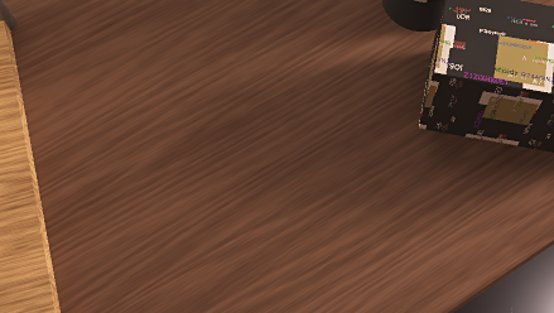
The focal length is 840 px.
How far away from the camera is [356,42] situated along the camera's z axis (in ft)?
2.039

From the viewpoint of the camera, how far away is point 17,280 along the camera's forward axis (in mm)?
551

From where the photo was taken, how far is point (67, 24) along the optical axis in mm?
637

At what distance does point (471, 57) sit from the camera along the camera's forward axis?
51.8 cm

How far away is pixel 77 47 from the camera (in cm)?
63.0

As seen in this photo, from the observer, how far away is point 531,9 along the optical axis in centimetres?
52.9

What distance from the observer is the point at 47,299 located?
54.6 centimetres
